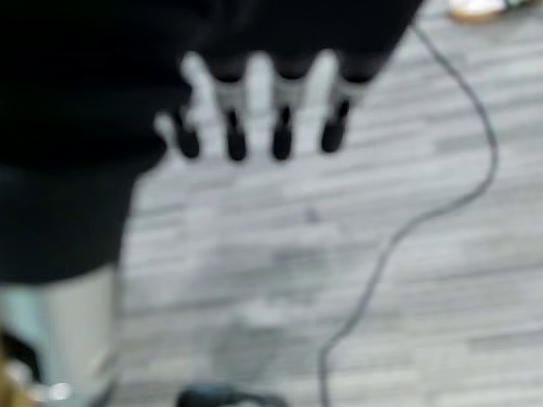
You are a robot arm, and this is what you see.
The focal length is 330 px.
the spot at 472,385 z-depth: 0.500 metres
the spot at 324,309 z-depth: 0.585 metres
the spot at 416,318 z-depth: 0.553 metres
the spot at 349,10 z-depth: 0.101 metres
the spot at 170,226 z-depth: 0.712 metres
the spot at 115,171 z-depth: 0.074 metres
